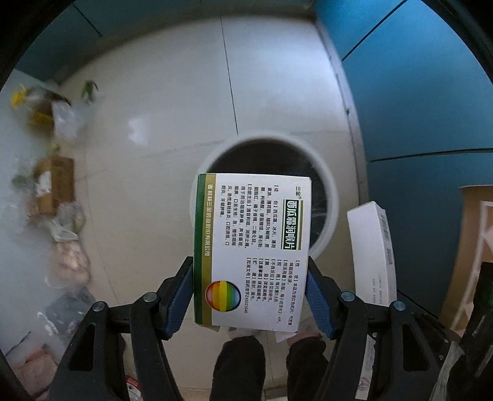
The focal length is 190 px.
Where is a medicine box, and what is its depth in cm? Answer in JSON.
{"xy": [251, 246], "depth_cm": 9.2}
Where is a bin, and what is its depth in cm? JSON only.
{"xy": [328, 184], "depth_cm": 30.2}
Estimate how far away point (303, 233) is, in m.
0.095
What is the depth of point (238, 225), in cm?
9.2
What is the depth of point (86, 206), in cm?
52.4
